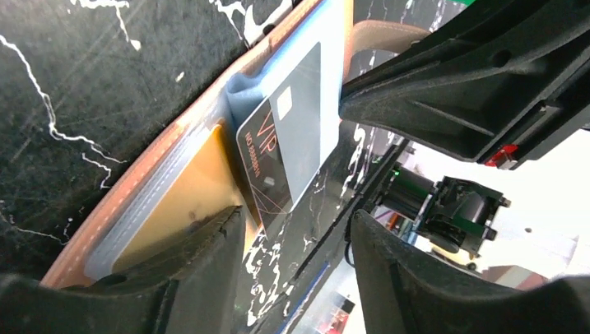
hey which is further back, the black VIP card located at column 268, row 165 or the gold card located at column 184, row 206
=> The more distant is the black VIP card.
how far away is the spot at pixel column 377, row 312 from the camera in this shot
[centimetres]
=> 9.9 centimetres.
Distance of the spot at pixel column 262, row 301 from the lens? [centimetres]
=> 27.8 centimetres from the camera.
